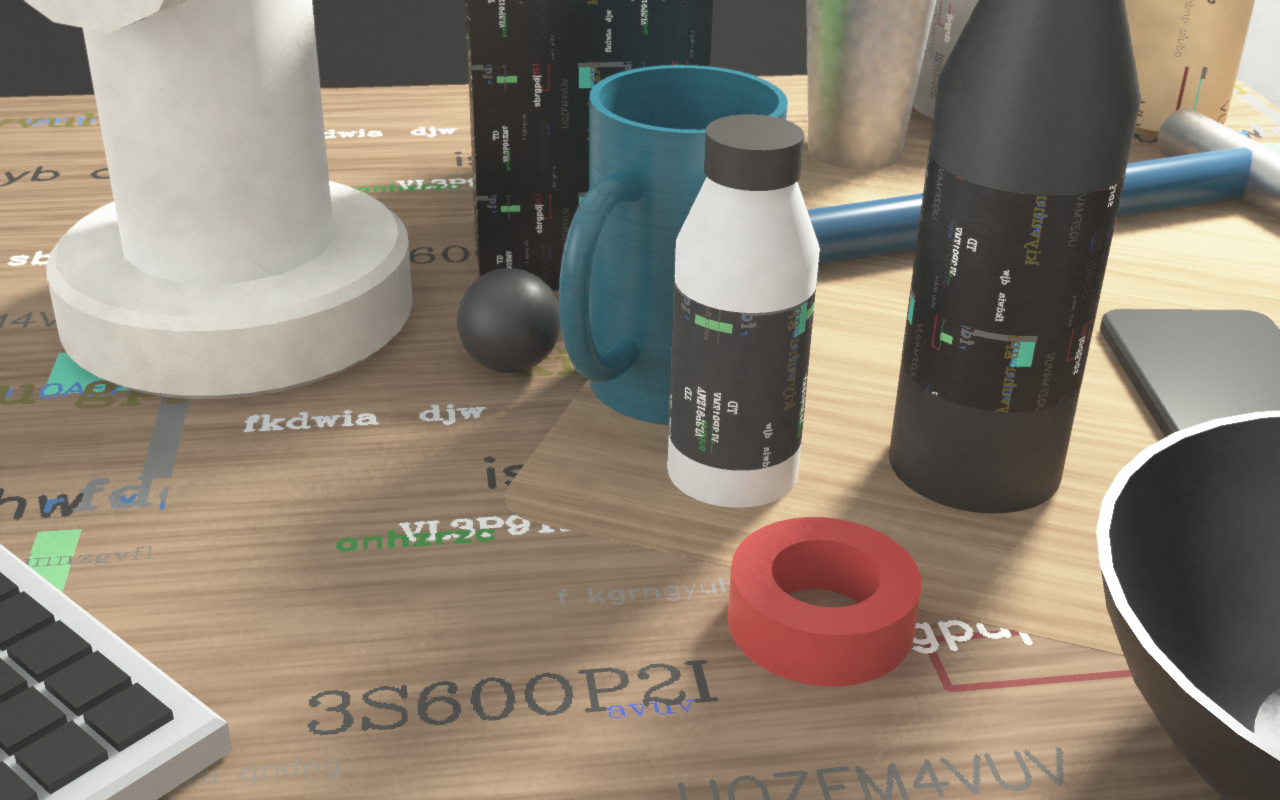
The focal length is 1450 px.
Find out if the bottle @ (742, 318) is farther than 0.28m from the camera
yes
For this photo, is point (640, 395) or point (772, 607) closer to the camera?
point (772, 607)
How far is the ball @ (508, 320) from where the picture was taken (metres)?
0.534m
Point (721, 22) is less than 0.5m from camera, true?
no
